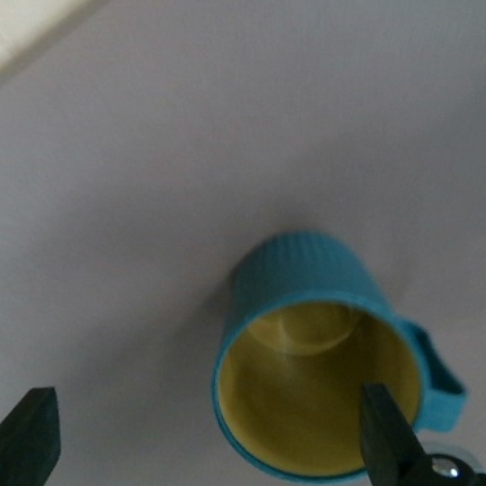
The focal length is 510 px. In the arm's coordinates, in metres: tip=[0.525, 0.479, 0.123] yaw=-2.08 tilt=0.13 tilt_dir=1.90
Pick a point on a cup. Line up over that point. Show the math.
Cup: at (312, 332)
Spot straight below the gripper: (226, 328)
Offset right in the image: about 0.039 m
Offset up in the image: about -0.031 m
Image right, in the arm's axes = (cos(yaw), sin(yaw)) = (cos(-2.08), sin(-2.08)) = (-0.487, -0.873)
Image up, in the arm's axes = (-sin(yaw), cos(yaw)) = (0.873, -0.487)
Move = offset right * image right + offset up * image up = 0.039 * (-0.487, -0.873) + (-0.031) * (0.873, -0.487) = (-0.046, -0.019) m
New position = tip + move = (0.525, 0.479) + (-0.046, -0.019) = (0.479, 0.460) m
Length of the move = sqrt((-0.046)^2 + (-0.019)^2) = 0.050 m
Already lined up (within 0.02 m)? 0.050 >= 0.02, so no
